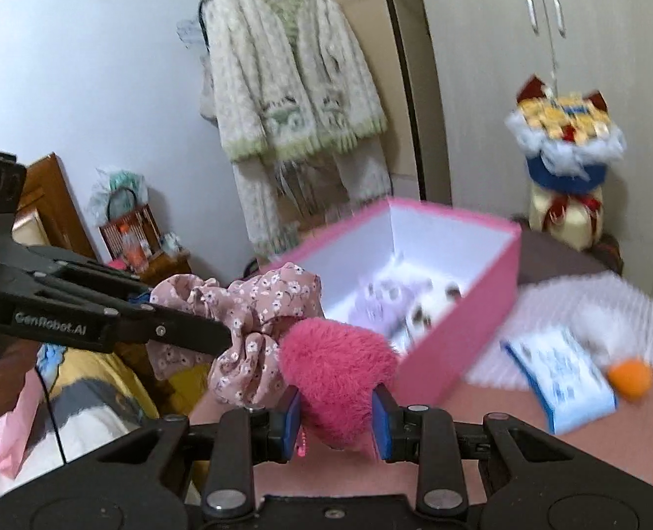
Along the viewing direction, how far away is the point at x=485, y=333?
0.367 meters

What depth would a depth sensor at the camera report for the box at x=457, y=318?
0.297 meters

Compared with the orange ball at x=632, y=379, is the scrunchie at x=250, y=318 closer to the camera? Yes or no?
Yes

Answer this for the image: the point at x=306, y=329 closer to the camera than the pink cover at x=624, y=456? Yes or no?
Yes

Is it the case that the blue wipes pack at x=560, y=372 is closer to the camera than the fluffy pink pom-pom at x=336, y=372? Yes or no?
No

